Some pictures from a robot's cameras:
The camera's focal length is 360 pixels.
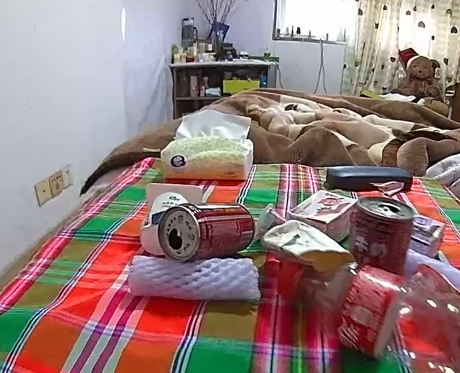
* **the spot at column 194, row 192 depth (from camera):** 38.9 centimetres
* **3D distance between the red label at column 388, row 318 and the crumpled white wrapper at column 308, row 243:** 9.4 centimetres
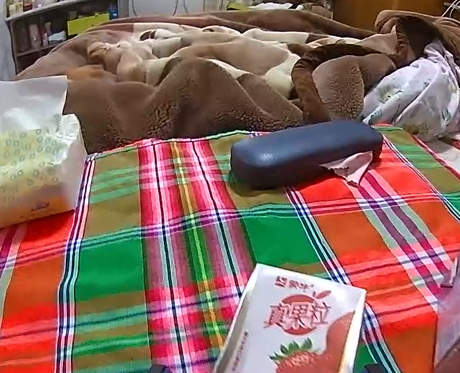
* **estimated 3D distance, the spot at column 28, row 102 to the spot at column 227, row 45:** 52.4 centimetres
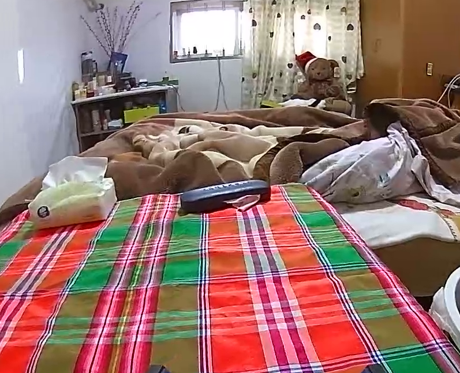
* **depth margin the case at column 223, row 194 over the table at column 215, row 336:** 27.5 centimetres
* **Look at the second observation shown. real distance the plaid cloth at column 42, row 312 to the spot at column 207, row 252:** 10.5 centimetres
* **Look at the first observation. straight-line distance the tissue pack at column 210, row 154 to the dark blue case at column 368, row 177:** 24.5 centimetres
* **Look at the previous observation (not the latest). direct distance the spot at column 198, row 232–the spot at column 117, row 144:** 21.9 centimetres
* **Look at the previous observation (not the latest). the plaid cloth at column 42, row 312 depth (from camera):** 17.2 centimetres
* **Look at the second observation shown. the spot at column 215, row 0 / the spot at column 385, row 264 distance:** 244.6 centimetres
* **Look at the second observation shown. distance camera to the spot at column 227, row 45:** 70.6 centimetres
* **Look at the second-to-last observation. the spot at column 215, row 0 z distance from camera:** 222.3 centimetres
